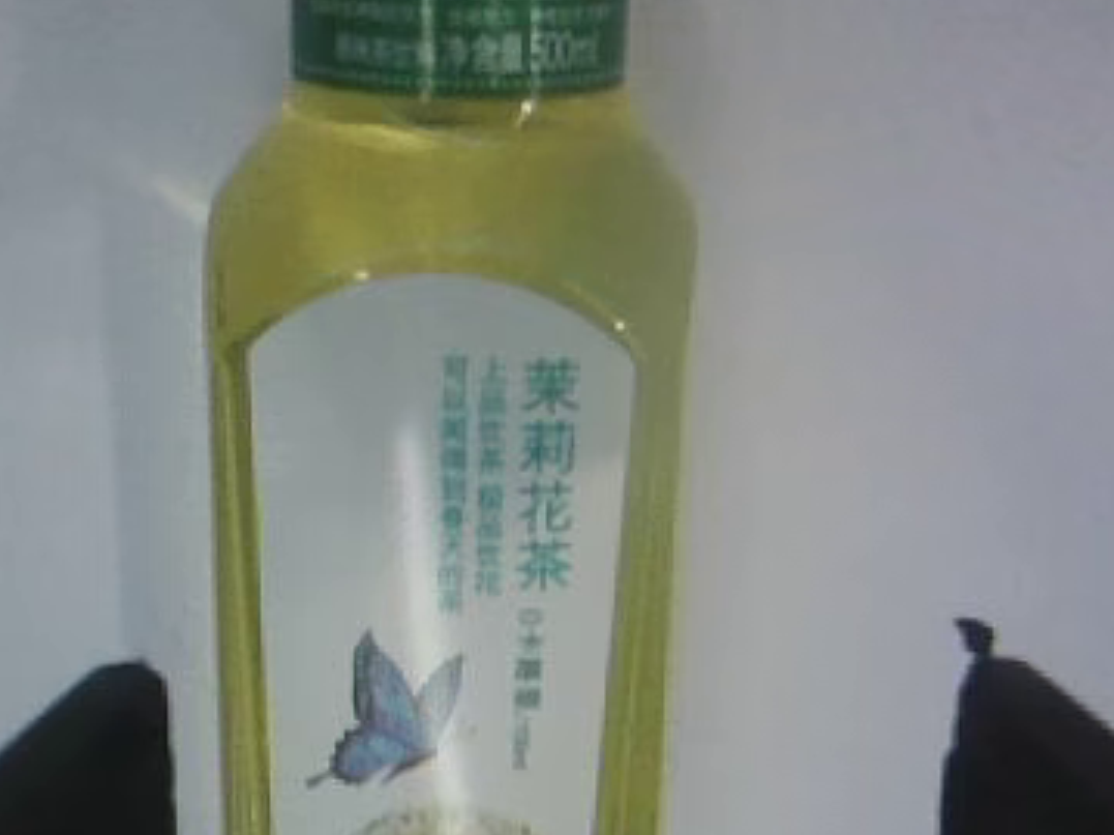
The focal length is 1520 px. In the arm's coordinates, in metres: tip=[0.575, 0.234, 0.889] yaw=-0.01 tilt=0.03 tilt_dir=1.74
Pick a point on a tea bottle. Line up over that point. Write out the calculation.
Tea bottle: pixel (445, 451)
Going straight down, the gripper lands at: (558, 495)
Error right in the image: about -0.012 m
Error up in the image: about 0.006 m
Image right, in the arm's axes = (cos(yaw), sin(yaw)) = (cos(-0.01), sin(-0.01)) = (1.000, -0.010)
Image up, in the arm's axes = (-sin(yaw), cos(yaw)) = (0.010, 1.000)
Move = error right * image right + error up * image up = -0.012 * (1.000, -0.010) + 0.006 * (0.010, 1.000) = (-0.012, 0.006) m
Goal = tip + move = (0.575, 0.234) + (-0.012, 0.006) = (0.563, 0.240) m
Length of the move = sqrt((-0.012)^2 + 0.006^2) = 0.013 m
Lined up already (within 0.02 m)? 0.013 < 0.02, so yes
